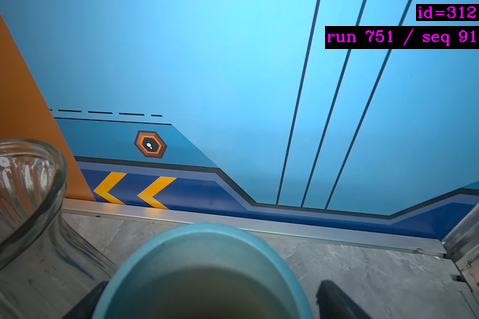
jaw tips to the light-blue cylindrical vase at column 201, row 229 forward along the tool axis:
0.010 meters
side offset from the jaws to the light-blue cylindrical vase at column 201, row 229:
left 0.005 meters
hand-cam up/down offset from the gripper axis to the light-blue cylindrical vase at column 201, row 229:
up 0.022 meters
